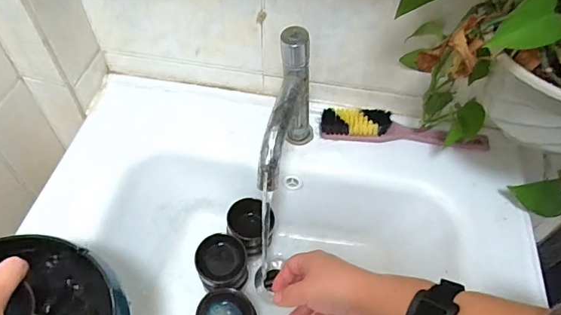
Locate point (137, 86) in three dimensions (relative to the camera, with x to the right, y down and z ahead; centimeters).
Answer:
(-20.7, -10.3, 62.3)

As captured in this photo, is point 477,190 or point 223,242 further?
point 477,190

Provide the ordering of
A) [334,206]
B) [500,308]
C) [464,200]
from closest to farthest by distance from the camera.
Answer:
[500,308]
[464,200]
[334,206]

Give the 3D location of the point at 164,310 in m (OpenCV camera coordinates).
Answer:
(-0.152, 0.200, 0.561)

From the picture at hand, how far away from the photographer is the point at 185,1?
1.742ft

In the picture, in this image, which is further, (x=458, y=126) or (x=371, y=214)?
(x=371, y=214)

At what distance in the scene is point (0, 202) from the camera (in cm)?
57.3

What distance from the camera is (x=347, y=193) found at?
2.010 ft

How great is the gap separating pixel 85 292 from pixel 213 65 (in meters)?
0.340

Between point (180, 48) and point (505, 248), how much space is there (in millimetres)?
492

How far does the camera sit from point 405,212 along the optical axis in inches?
22.85

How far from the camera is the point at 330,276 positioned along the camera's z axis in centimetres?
40.9

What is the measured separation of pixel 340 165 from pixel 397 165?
0.258ft

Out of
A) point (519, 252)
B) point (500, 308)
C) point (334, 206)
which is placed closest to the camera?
point (500, 308)

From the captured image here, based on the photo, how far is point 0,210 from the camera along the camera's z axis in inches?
22.59

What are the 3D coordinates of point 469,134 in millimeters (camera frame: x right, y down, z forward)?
(230, -28, 522)

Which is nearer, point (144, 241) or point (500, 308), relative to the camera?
point (500, 308)

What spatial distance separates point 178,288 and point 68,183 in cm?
19.8

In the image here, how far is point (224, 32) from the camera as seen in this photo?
0.560 meters

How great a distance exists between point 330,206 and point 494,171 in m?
0.224

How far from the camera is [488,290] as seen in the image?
19.17 inches

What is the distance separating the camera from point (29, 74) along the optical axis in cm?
58.0

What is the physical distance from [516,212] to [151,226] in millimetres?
467
